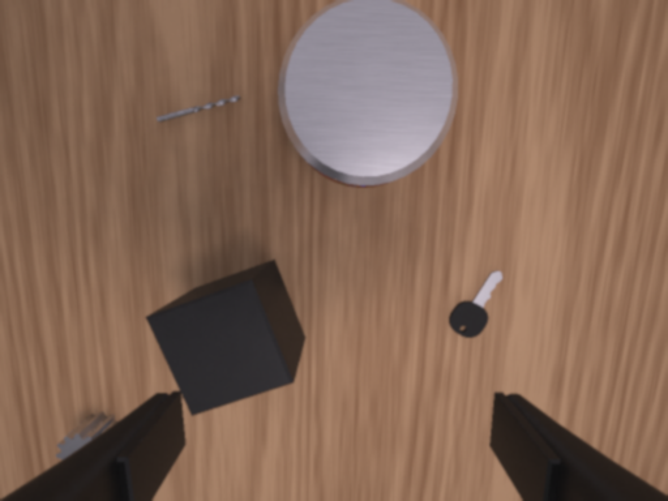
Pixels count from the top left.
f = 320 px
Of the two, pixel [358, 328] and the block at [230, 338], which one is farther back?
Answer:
pixel [358, 328]
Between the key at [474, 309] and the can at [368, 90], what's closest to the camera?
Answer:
can
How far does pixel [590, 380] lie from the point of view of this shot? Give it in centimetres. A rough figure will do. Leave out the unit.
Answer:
20
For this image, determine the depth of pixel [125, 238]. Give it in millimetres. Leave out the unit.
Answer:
195
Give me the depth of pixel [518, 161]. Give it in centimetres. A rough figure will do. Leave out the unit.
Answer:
18
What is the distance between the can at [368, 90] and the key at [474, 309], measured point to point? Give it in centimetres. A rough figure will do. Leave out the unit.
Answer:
14
